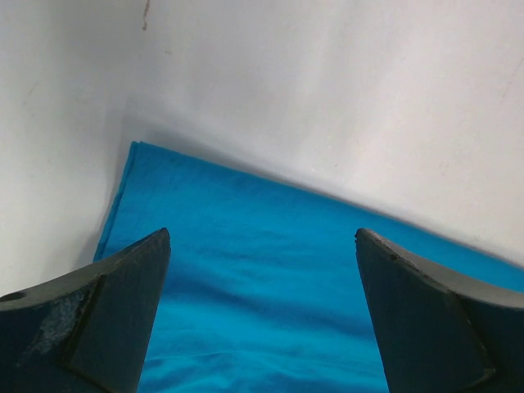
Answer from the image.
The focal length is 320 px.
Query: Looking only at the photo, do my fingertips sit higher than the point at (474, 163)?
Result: no
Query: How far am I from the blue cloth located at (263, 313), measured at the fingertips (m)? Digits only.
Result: 0.109
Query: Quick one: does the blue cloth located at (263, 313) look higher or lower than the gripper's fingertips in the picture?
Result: lower
